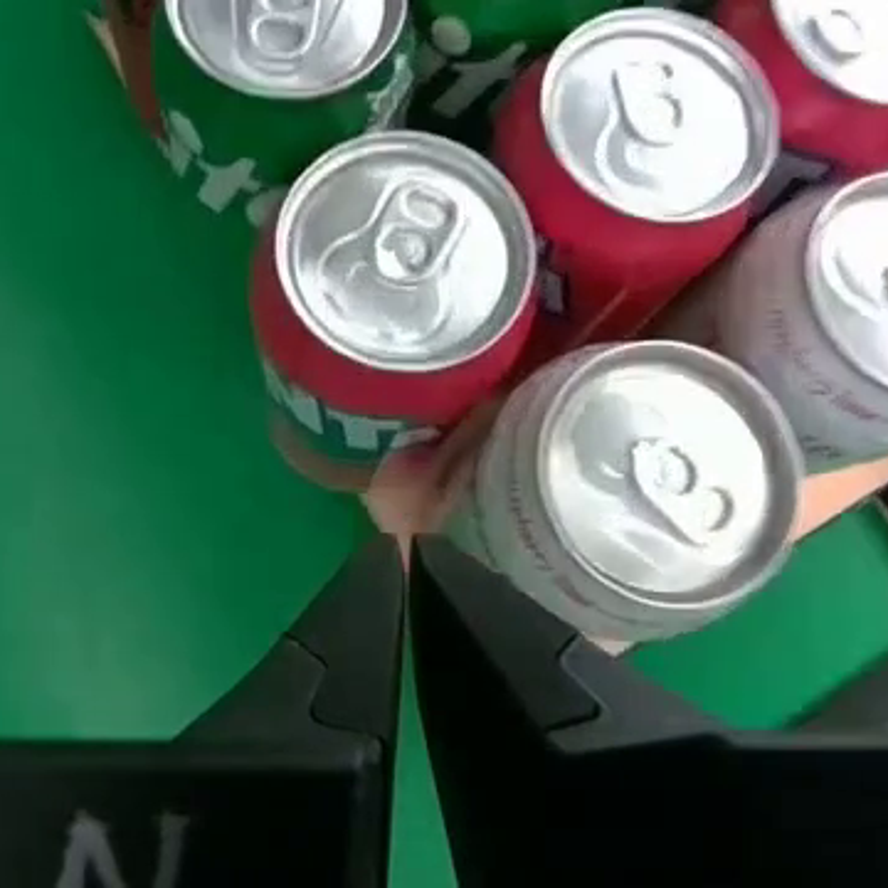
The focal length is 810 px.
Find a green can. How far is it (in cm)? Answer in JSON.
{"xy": [284, 72], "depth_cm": 17.3}
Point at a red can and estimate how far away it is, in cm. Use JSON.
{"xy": [635, 124], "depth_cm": 17.5}
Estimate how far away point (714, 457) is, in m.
0.16
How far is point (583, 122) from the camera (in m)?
0.18
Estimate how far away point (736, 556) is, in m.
0.16
